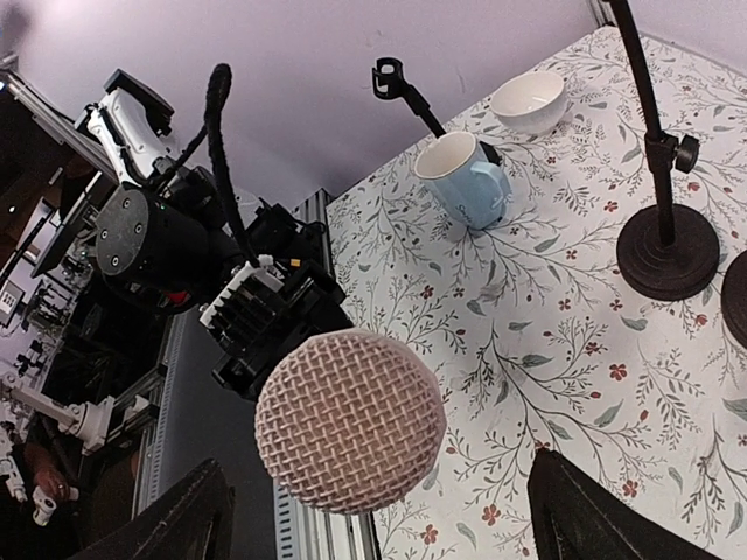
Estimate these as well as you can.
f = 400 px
In the camera's view, which way, left or right, should the blue-and-white mug be pushed to move it away from the gripper?
right
Suppose the stand at [668, 244] gets bumped leftward in the photo. Does that move it toward the centre?
yes
